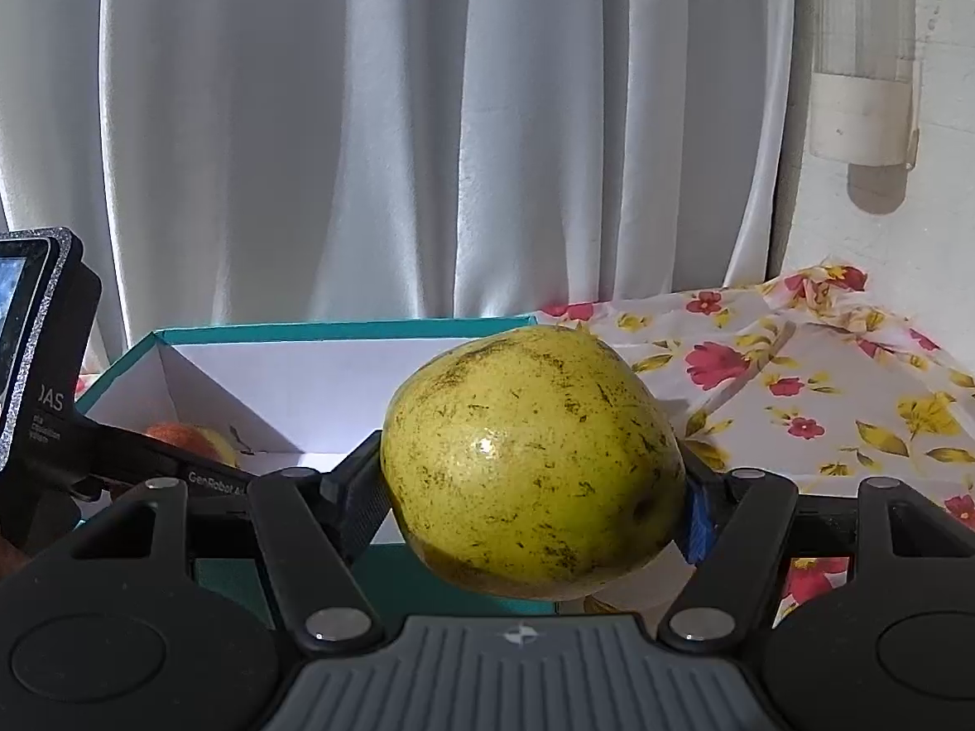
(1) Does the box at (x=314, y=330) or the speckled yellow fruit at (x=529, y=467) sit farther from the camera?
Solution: The box
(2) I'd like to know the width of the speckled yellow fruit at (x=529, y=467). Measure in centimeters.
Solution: 5.2 cm
